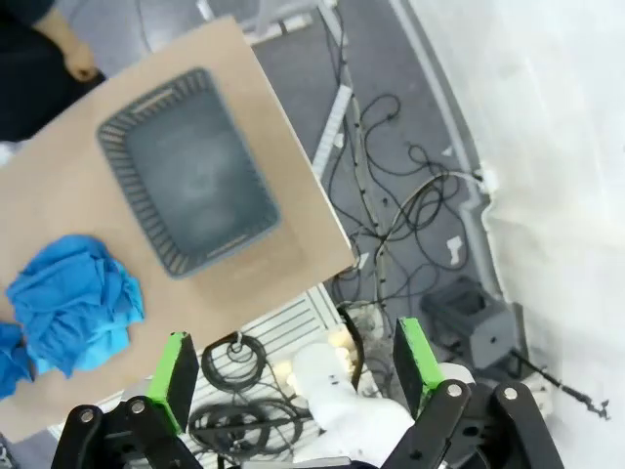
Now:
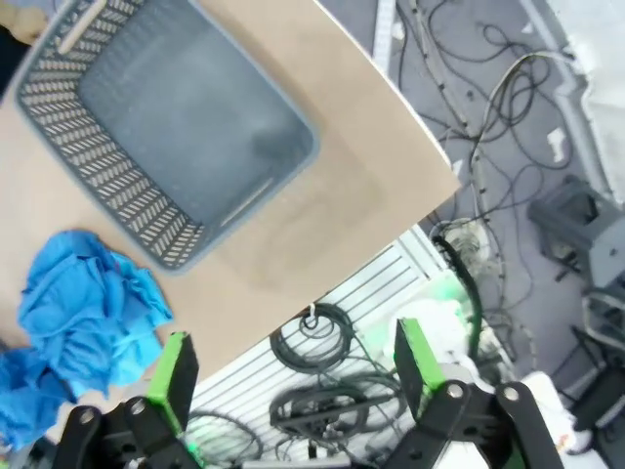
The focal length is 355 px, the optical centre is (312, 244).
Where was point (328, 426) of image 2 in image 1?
[235, 442]
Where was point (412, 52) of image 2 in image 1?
[346, 160]
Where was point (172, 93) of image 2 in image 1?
[190, 165]
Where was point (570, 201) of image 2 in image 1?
[461, 297]
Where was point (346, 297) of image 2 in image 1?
[265, 333]
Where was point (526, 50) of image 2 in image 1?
[442, 169]
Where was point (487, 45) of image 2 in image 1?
[410, 162]
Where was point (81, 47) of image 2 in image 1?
[143, 113]
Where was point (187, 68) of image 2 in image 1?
[204, 152]
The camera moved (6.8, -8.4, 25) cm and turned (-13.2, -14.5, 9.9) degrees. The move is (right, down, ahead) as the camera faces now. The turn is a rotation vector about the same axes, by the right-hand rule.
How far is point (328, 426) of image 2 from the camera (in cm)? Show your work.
Same point in image 1: (235, 442)
Lens distortion: too large to triangulate
Depth ≈ 81.0 cm
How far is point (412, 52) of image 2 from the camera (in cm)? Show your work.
Same point in image 1: (346, 160)
Lens distortion: too large to triangulate
Depth ≈ 112.8 cm
